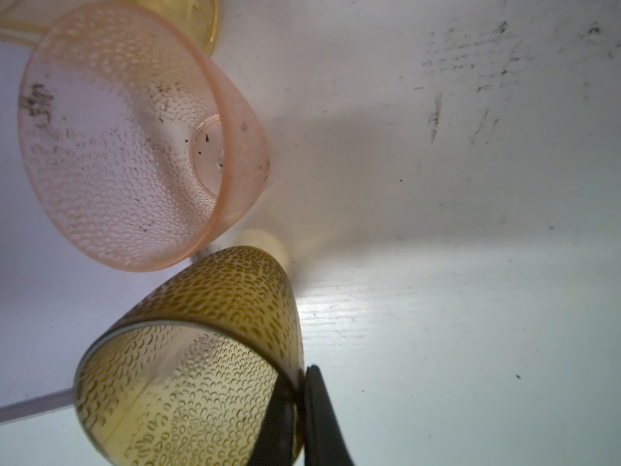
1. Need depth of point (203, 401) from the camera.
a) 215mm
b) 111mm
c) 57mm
b) 111mm
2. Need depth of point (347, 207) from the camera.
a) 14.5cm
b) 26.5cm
a) 14.5cm
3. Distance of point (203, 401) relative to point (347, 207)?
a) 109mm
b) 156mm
a) 109mm
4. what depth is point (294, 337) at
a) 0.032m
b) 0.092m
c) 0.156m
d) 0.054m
b) 0.092m
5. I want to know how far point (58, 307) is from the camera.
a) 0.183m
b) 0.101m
a) 0.183m
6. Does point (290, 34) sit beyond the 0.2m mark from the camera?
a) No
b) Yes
a) No
